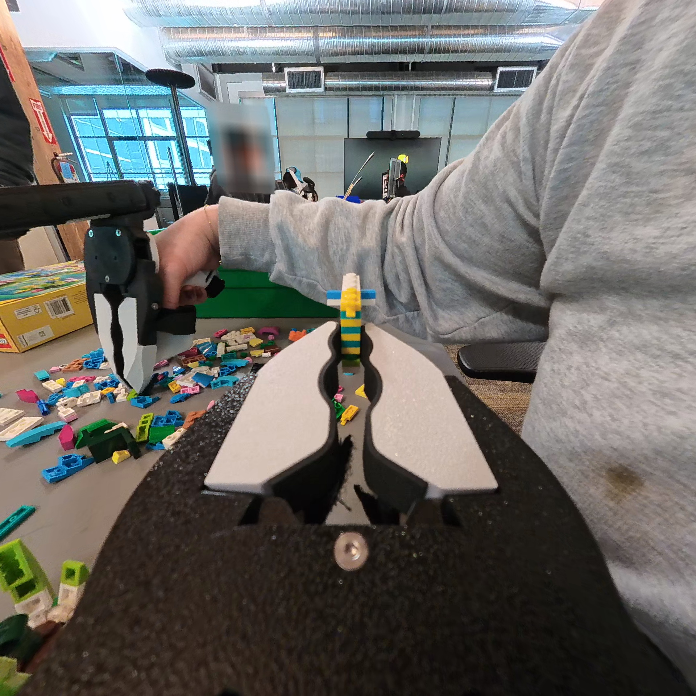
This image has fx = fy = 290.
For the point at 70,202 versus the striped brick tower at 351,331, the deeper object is the point at 70,202.
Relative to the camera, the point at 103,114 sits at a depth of 456.0cm.
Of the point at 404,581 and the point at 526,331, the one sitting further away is the point at 526,331.
